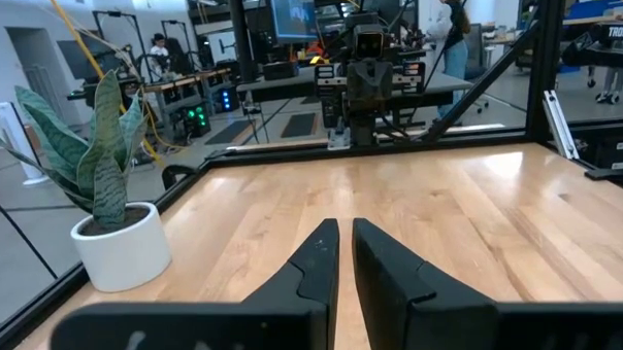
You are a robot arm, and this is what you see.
depth excess of point x=251, y=153 over point x=480, y=261 (cm): 46.7
camera-to-point x=555, y=240 distance (cm): 38.4
distance camera to point x=284, y=224 (cm): 50.1
range offset point x=239, y=16 behind point x=579, y=224 (cm): 72.5
point x=284, y=224 ↔ point x=579, y=224 distance (cm): 38.6
